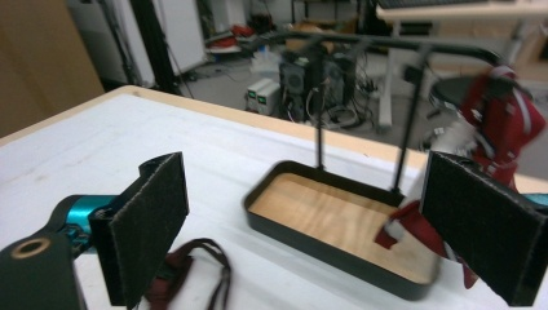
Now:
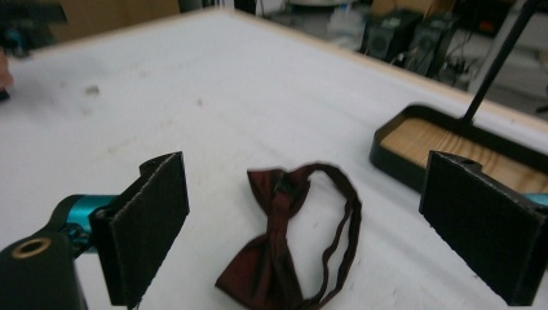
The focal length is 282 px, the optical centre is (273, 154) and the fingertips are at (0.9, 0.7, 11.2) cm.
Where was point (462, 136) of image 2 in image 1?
[320, 182]
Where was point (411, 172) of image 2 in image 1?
[278, 228]
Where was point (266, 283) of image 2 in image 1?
out of view
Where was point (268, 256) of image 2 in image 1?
out of view
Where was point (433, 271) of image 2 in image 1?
out of view
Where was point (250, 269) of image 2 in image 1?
out of view
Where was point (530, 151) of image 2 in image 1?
[368, 187]
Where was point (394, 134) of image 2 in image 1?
[266, 193]
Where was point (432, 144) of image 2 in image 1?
[296, 195]
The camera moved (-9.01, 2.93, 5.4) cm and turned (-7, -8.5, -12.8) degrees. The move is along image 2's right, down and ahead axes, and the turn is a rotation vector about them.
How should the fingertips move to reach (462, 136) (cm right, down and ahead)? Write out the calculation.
In image 1: (320, 182)
Lens distortion: small
With the camera's turn undone = (320, 182) rotated by (7, 8.5, 12.8) degrees = (360, 163)
Disparity in x = 360 - 462 = -102 px
Pixels from centre = 360 - 273 = 87 px
Depth = (focal length · move right - pixels from centre · move ahead) / disparity = (282 · (-9.01) - 87 · 5.4) / (-102) = (-2540.82 - 469.8) / (-102) = -3010.62 / (-102) = 29.5 cm
Right of the camera = (x - centre x) · depth / focal length = (462 - 273) · 29.5 / 282 = 19.8 cm
Down from the camera = (y - centre y) · depth / focal length = (136 - 154) · 29.5 / 282 = -1.9 cm
Offset = (right, down, depth) - fingertips = (19.8, -1.9, 29.5) - (0.9, 0.7, 11.2) = (18.9, -2.6, 18.3) cm
Between the fingers? no
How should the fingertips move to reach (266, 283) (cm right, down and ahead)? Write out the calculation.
In image 1: out of view, so can't triangulate
Depth ≈ 17.7 cm
Right of the camera = (x - centre x) · depth / focal length = (266 - 273) · 17.7 / 282 = -0.4 cm
Down from the camera = (y - centre y) · depth / focal length = (283 - 154) · 17.7 / 282 = 8.1 cm
Offset = (right, down, depth) - fingertips = (-0.4, 8.1, 17.7) - (0.9, 0.7, 11.2) = (-1.3, 7.4, 6.5) cm
Between the fingers? no
